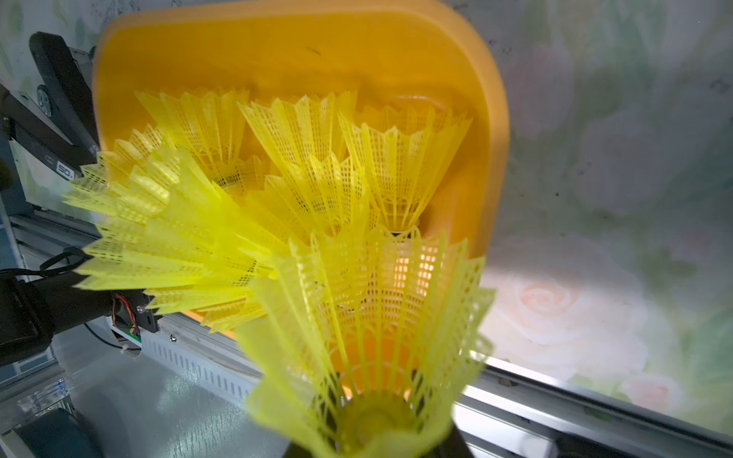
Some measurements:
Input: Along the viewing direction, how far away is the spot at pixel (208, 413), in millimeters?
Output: 333 millimeters
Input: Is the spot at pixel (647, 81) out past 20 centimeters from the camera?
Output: No
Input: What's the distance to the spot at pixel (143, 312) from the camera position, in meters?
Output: 0.318 meters
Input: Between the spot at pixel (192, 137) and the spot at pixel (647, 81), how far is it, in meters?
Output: 0.237 meters
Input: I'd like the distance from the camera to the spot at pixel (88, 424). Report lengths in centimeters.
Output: 55.0 centimeters
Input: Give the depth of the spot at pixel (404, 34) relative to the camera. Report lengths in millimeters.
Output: 99 millimeters
